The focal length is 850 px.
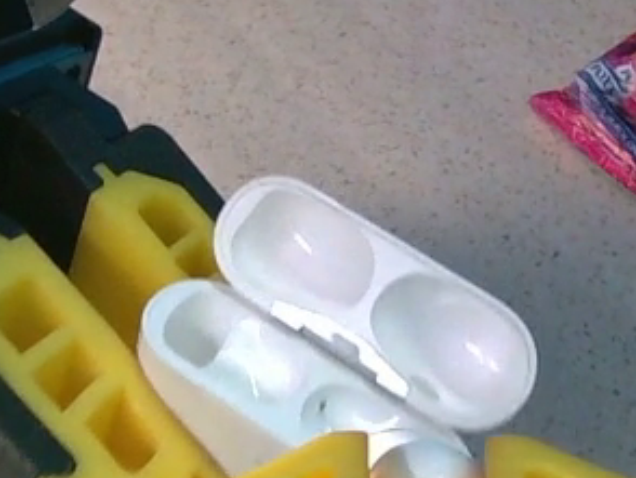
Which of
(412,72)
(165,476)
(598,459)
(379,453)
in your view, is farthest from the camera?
(412,72)

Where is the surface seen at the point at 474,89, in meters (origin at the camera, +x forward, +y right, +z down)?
(0.505, 0.096, -0.091)

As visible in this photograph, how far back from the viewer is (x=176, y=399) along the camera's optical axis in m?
0.140

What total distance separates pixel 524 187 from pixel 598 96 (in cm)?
6.9

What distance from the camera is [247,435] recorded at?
0.447 feet

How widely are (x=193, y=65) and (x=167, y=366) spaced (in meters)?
0.411

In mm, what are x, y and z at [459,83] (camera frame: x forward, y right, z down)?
(510, 87, -96)

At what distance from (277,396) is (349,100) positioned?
0.376 meters

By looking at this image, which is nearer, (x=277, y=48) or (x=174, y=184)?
(x=174, y=184)

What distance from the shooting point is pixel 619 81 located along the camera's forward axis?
0.465 meters

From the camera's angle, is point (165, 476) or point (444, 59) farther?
point (444, 59)

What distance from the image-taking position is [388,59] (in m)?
0.525

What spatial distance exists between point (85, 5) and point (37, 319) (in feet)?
1.538

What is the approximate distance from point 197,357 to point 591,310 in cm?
29.7

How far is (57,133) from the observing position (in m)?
0.157

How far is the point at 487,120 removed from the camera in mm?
488

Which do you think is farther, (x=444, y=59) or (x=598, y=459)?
(x=444, y=59)

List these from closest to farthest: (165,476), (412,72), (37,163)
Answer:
(165,476) < (37,163) < (412,72)

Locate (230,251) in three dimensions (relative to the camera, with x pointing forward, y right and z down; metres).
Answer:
(0.149, -0.015, 0.002)

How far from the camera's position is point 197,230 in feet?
0.545

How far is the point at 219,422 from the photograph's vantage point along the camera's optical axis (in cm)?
13.8

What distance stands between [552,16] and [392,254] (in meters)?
0.455

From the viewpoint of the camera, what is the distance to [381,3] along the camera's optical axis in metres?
0.563
